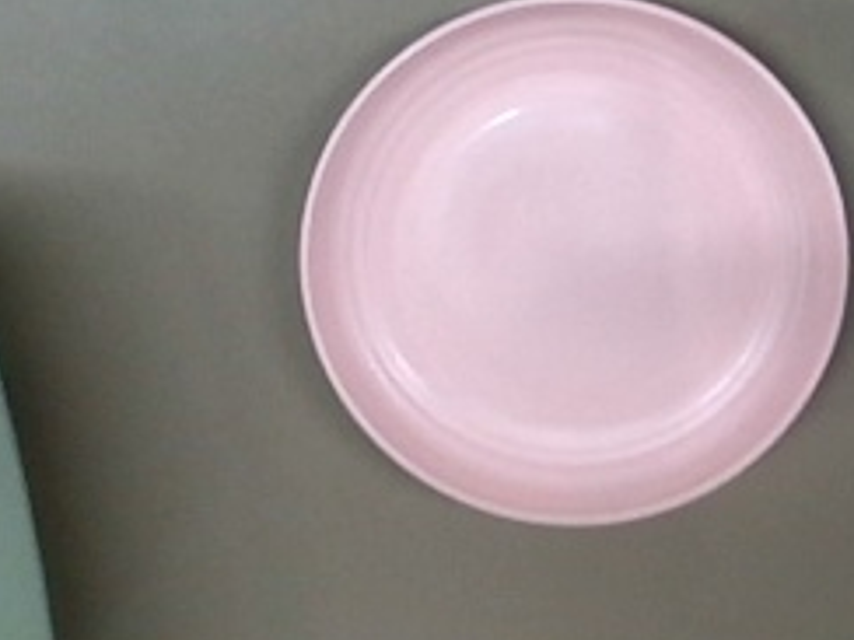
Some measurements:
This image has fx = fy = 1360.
Is the pale pink plate seen at 579,260 under 30 cm wide? Yes or no?
Answer: Yes.
Which way does the pale pink plate seen at 579,260 need to move, left or right, to be horizontally centred in the photo?
Answer: Left.
